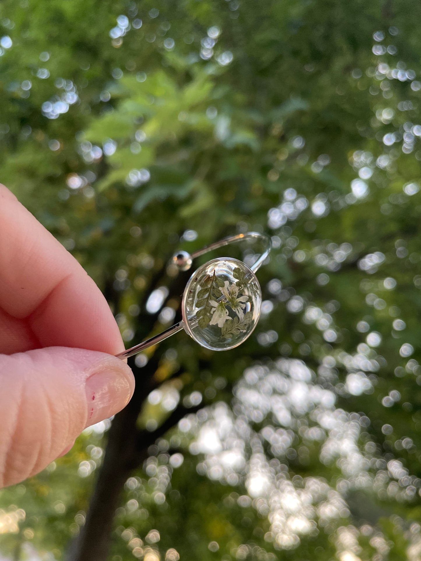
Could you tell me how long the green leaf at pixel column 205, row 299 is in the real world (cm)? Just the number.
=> 1.3
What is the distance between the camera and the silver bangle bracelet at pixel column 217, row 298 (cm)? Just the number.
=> 13.0
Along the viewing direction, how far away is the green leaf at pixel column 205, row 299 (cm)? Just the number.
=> 13.1
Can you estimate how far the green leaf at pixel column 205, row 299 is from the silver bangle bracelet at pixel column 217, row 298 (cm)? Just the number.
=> 0.3
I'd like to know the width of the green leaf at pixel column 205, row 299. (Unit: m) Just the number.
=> 0.005
